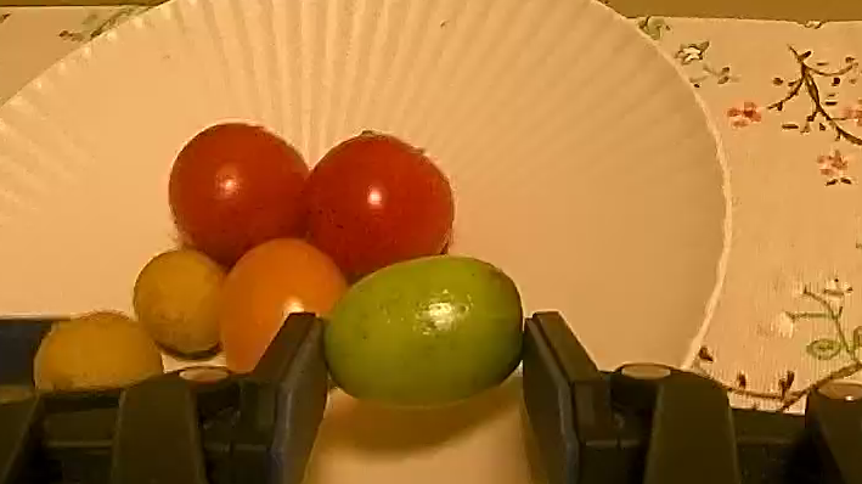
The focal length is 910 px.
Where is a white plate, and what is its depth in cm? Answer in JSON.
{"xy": [575, 147], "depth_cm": 22.2}
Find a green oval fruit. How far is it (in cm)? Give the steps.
Location: (427, 328)
Endpoints: (423, 259), (423, 404)
Apparent size = 404 - 259 = 145 px
Real size ~ 2.4 cm
Distance from the camera = focal length * real size / apparent size = 910 * 2.4 / 145 = 15.1 cm
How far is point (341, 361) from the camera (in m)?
0.145
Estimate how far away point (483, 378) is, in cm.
14.3
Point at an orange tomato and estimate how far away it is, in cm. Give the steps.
Location: (279, 279)
Endpoints: (220, 332), (324, 254)
Apparent size = sqrt((324 - 220)**2 + (332 - 254)**2) = 130 px
Real size ~ 3.0 cm
Distance from the camera = focal length * real size / apparent size = 910 * 3.0 / 130 = 21.0 cm
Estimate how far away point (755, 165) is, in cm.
23.7
